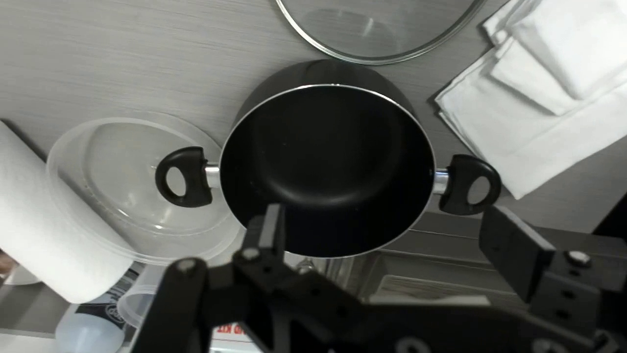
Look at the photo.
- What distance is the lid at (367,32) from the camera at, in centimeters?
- 40.8 cm.
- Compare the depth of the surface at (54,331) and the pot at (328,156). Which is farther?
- The surface at (54,331).
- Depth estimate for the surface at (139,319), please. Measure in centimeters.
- 59.3 cm.
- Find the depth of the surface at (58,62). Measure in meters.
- 0.435 m.
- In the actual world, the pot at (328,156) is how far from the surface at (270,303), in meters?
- 0.406 m.
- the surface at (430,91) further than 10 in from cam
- Yes.
